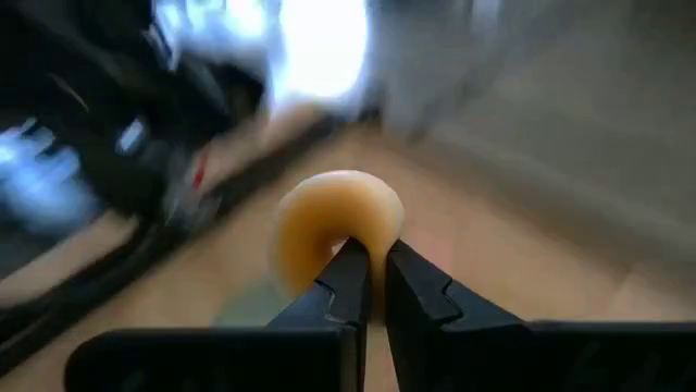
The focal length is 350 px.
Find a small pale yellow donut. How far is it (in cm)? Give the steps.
Position in the image: (338, 222)
Endpoints: (277, 228), (398, 238)
Size in the image = √((398 - 277)² + (238 - 228)²) = 121 px
Real size ≈ 3.6 cm
Distance = focal length · real size / size in the image = 350 · 3.6 / 121 = 10.4 cm
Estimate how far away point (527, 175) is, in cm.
45.8
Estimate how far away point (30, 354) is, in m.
0.450
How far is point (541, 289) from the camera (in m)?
0.363
